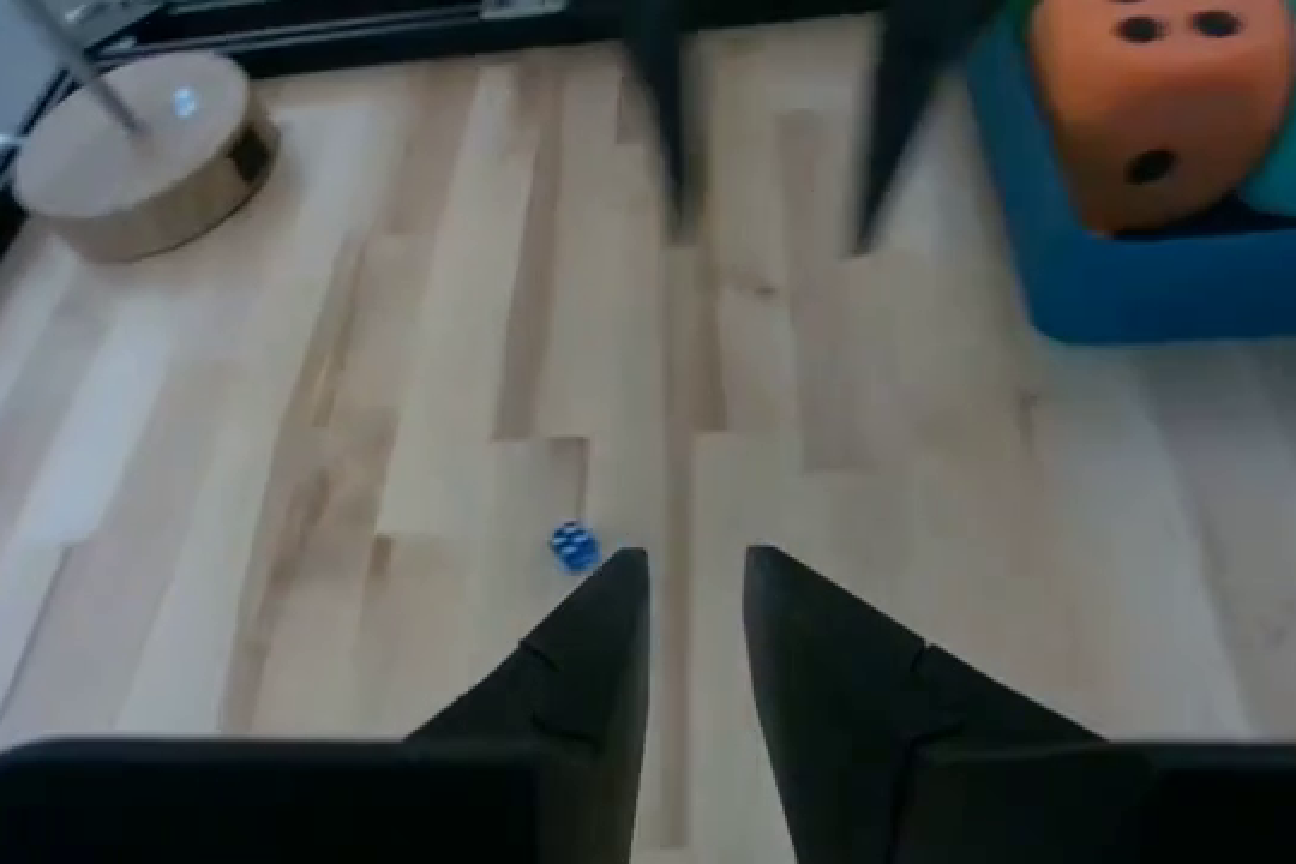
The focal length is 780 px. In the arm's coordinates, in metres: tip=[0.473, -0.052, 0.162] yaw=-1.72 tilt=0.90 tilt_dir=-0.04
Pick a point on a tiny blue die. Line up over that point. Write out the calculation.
Tiny blue die: pixel (570, 546)
Going straight down, the gripper lands at: (733, 769)
Offset right in the picture ≈ -0.057 m
Offset up in the picture ≈ 0.080 m
Picture right, in the arm's axes = (cos(yaw), sin(yaw)) = (cos(-1.72), sin(-1.72)) = (-0.149, -0.989)
Picture up, in the arm's axes = (-sin(yaw), cos(yaw)) = (0.989, -0.149)
Move = offset right × picture right + offset up × picture up = -0.057 × (-0.149, -0.989) + 0.080 × (0.989, -0.149) = (0.088, 0.044) m
Goal = tip + move = (0.473, -0.052) + (0.088, 0.044) = (0.561, -0.008) m
Distance to move = √(0.088² + 0.044²) = 0.098 m
Already lined up (within 0.02 m)? 0.098 ≥ 0.02, so no
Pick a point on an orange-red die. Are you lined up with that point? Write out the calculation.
Orange-red die: pixel (1162, 94)
Going straight down, the gripper lands at: (733, 769)
Offset right in the picture ≈ 0.174 m
Offset up in the picture ≈ 0.216 m
Picture right, in the arm's axes = (cos(yaw), sin(yaw)) = (cos(-1.72), sin(-1.72)) = (-0.149, -0.989)
Picture up, in the arm's axes = (-sin(yaw), cos(yaw)) = (0.989, -0.149)
Move = offset right × picture right + offset up × picture up = 0.174 × (-0.149, -0.989) + 0.216 × (0.989, -0.149) = (0.188, -0.204) m
Goal = tip + move = (0.473, -0.052) + (0.188, -0.204) = (0.661, -0.256) m
Distance to move = √(0.188² + (-0.204)²) = 0.277 m
Lined up (within 0.02 m)? 0.277 ≥ 0.02, so no
